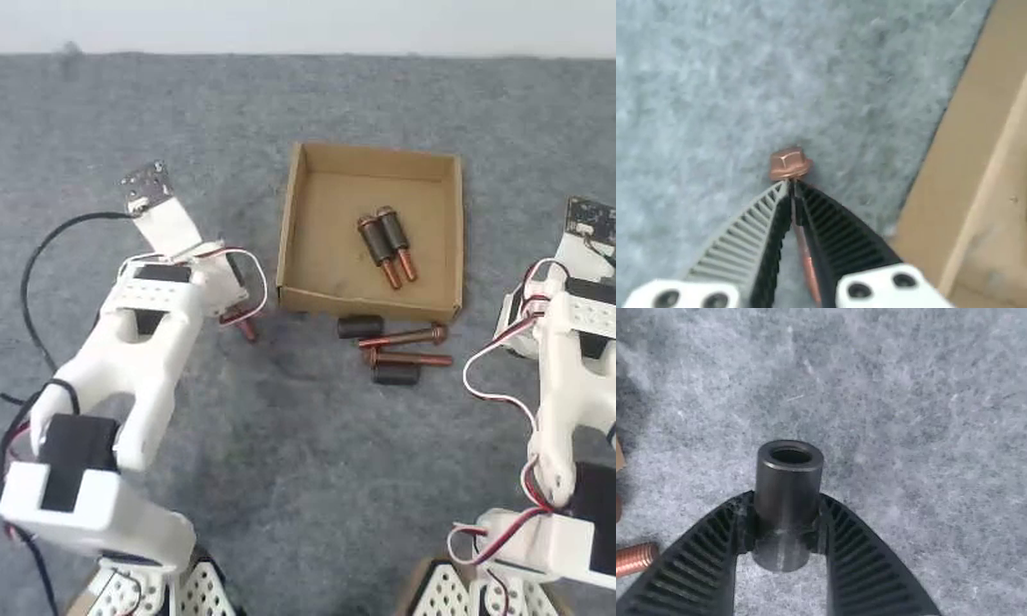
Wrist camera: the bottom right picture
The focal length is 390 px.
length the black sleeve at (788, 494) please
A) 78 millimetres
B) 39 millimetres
B)
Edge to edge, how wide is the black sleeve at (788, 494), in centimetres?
1.9 centimetres
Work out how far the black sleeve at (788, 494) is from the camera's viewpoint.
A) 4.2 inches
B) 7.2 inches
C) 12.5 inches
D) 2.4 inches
A)
